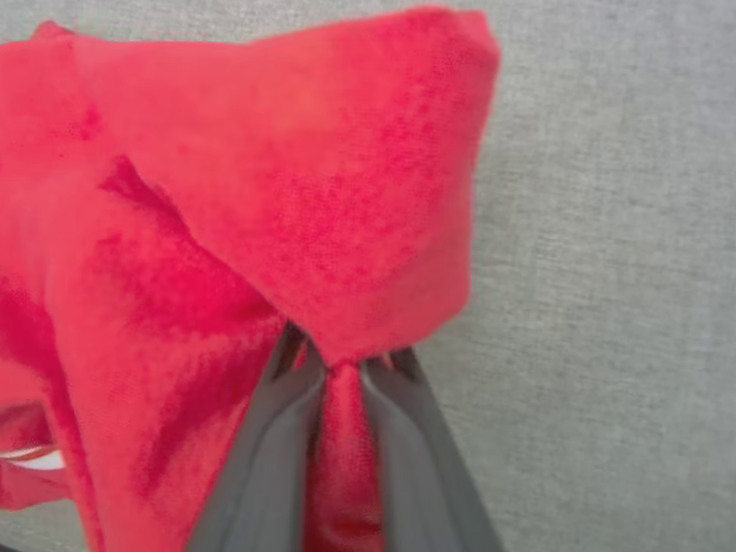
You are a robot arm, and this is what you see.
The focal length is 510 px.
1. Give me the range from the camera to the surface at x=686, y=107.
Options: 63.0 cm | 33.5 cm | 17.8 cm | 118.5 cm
17.8 cm
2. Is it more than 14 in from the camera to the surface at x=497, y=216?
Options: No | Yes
No
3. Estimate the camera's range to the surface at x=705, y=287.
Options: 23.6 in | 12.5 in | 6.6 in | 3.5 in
6.6 in
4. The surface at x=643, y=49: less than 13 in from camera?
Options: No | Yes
Yes
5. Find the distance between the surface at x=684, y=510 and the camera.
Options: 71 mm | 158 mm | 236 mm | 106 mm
158 mm
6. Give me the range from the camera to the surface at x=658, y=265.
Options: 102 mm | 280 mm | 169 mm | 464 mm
169 mm
